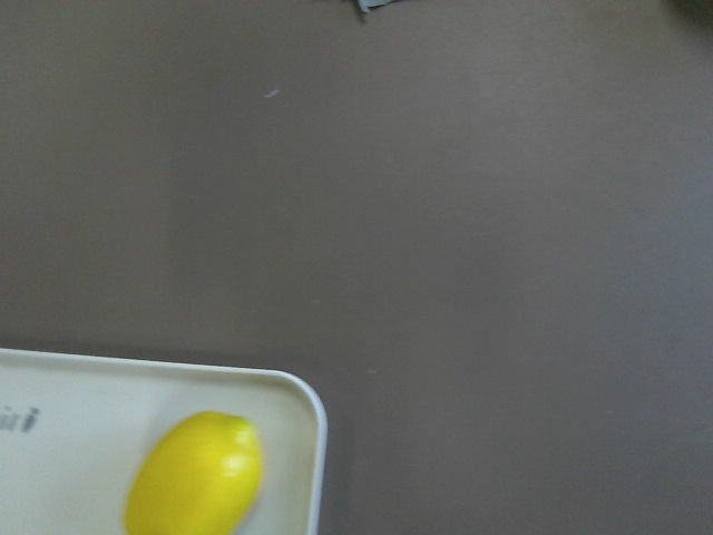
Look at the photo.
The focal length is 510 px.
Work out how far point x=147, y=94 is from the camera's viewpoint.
It's 0.363 m away.

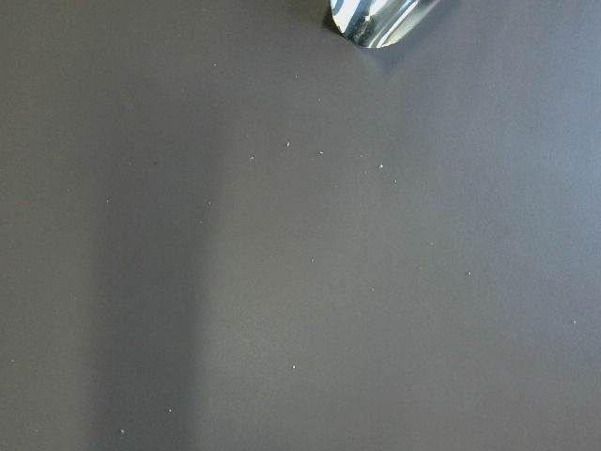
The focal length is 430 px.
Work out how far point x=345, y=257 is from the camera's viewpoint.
It's 0.374 m away.

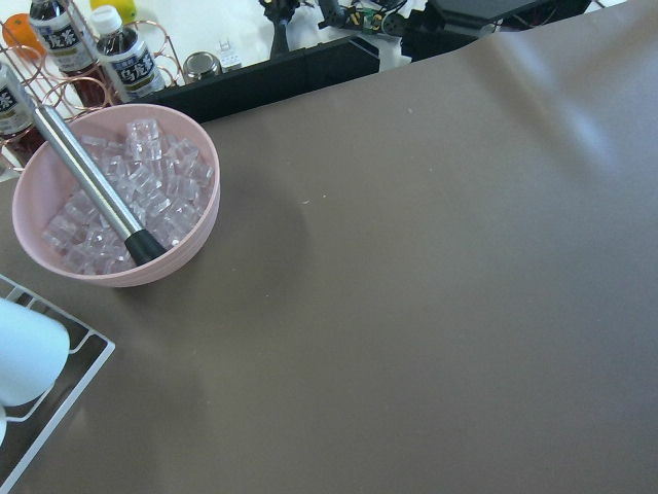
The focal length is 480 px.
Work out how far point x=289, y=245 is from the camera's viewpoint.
It's 0.537 m away.

